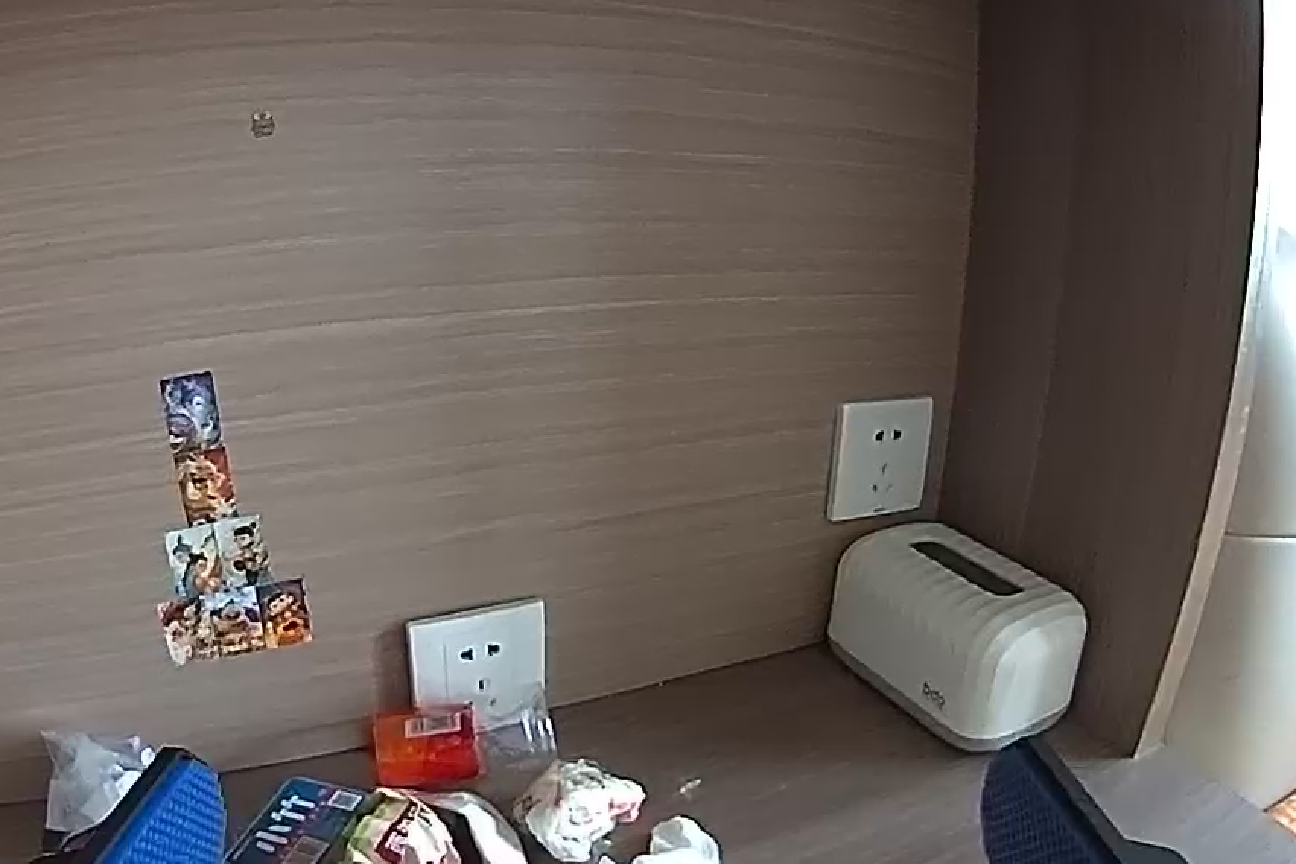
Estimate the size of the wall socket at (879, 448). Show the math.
Real size ≈ 8.6 cm
Endpoints: (873, 517), (885, 399)
Size in pixels = sqrt((885 - 873)^2 + (517 - 399)^2) = 119 px
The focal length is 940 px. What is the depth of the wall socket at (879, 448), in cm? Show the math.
Distance = focal length * real size / size in pixels = 940 * 8.6 / 119 = 67.9 cm
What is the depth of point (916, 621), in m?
0.576
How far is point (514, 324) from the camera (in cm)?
50.5
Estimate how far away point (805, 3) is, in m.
0.506
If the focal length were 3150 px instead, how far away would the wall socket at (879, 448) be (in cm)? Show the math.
Distance = focal length * real size / size in pixels = 3150 * 8.6 / 119 = 227.6 cm
